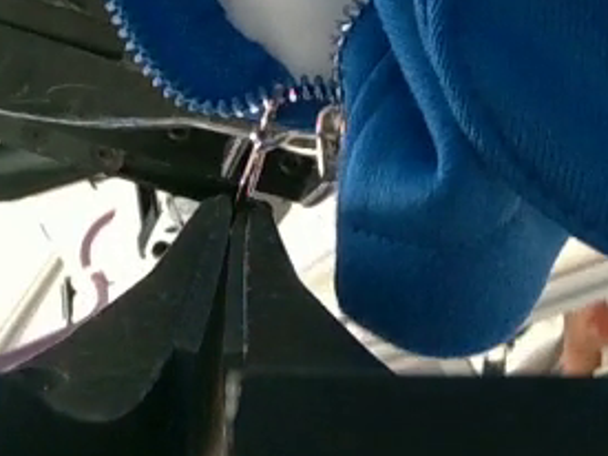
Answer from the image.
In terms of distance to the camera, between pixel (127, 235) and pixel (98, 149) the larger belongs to pixel (127, 235).
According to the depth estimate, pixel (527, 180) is 103 millimeters from the camera.
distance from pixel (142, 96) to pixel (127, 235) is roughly 249 millimeters
